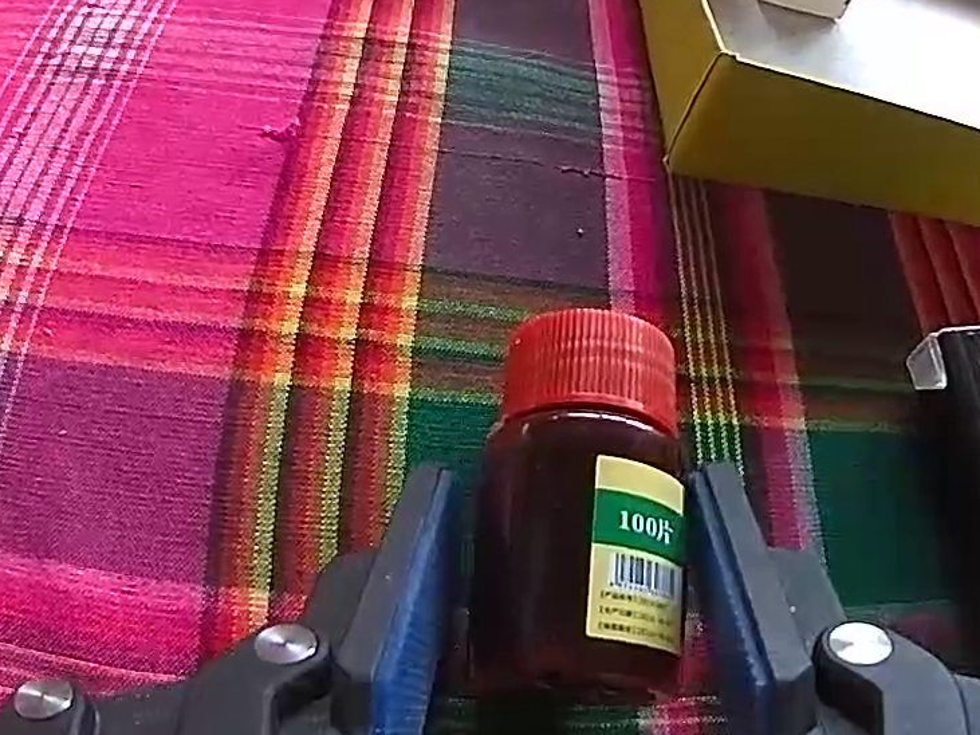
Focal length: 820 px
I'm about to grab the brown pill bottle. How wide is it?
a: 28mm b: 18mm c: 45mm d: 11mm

a: 28mm

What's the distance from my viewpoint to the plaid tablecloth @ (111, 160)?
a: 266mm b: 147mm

b: 147mm

